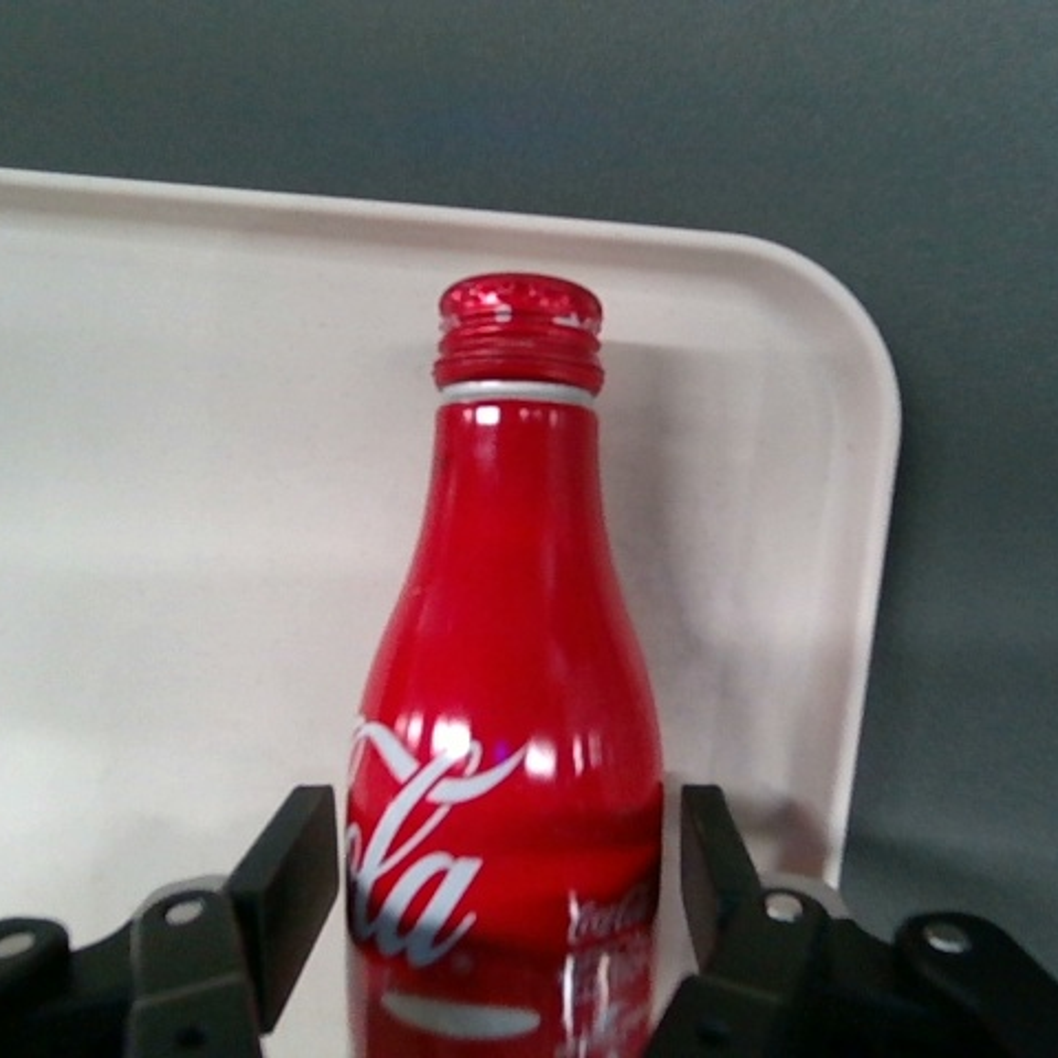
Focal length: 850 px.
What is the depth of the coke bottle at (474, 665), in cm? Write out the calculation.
True size: about 4.4 cm
Endpoints: (373, 665), (642, 665)
Size in the image = 642 - 373 = 269 px
Depth = focal length * true size / size in the image = 850 * 4.4 / 269 = 13.9 cm
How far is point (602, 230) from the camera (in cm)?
17.2
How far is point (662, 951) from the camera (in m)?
0.17
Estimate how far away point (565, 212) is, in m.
0.18
